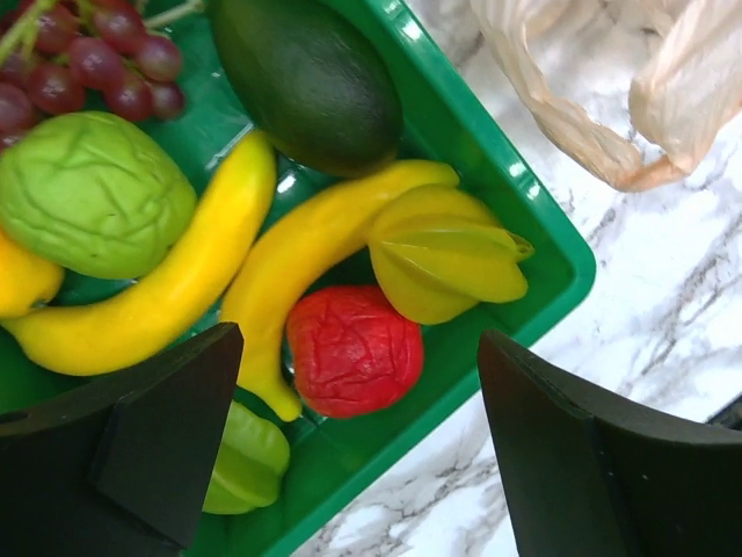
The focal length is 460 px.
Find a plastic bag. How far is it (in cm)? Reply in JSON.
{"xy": [686, 89], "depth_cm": 14.5}
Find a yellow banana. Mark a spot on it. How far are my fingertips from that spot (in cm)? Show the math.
Where the fingertips would meet: pixel (354, 341), depth ~ 14.9 cm
Yellow banana: pixel (326, 229), depth ~ 20.9 cm
Ahead = object depth - fingertip depth = 20.9 - 14.9 = 6.0 cm
Right of the fingertips ~ -1.6 cm
Down from the fingertips ~ -4.4 cm
Distance = sqrt(ahead**2 + right**2 + down**2) = sqrt(6.0**2 + (-1.6)**2 + (-4.4)**2) = 7.6 cm
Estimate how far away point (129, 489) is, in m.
0.09
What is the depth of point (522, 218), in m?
0.21
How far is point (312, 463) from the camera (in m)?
0.24
